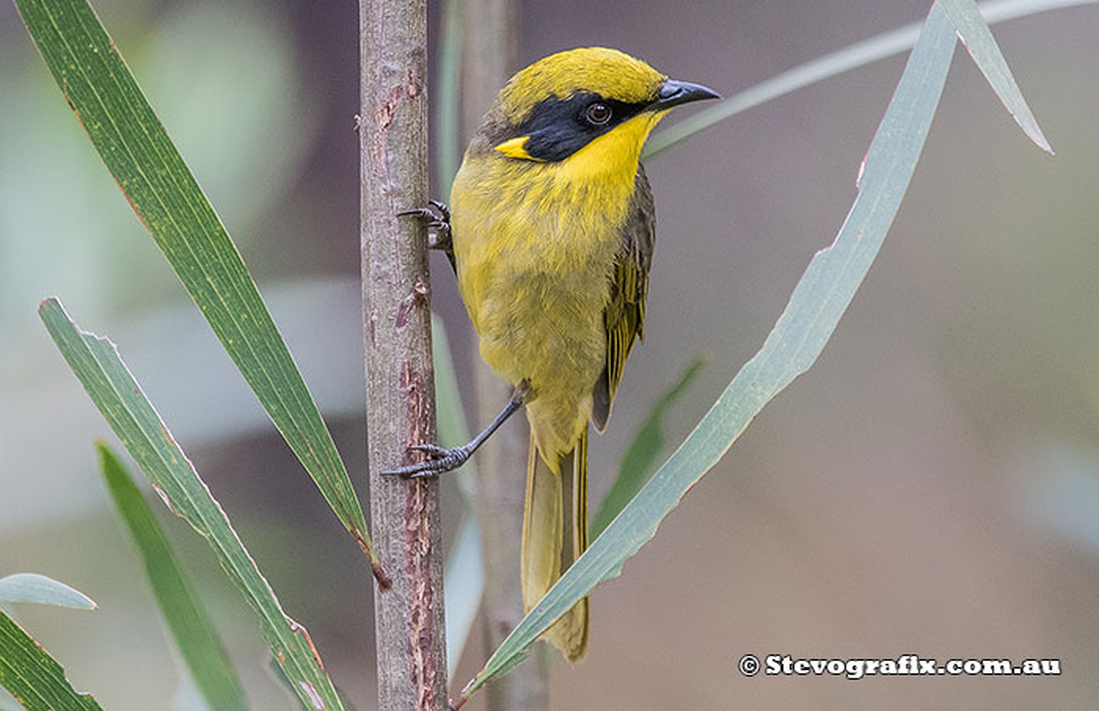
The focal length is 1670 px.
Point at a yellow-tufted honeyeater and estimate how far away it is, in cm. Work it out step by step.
Pixel: (554, 273)
Edge pixels: (550, 641), (573, 52)
Span in pixels = √((573 - 550)² + (641 - 52)²) = 589 px
Physical span ≈ 16.2 cm
Depth = focal length × physical span / span in pixels = 1670 × 16.2 / 589 = 45.9 cm
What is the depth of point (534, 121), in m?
0.453
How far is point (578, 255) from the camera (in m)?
0.462
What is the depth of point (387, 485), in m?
0.321
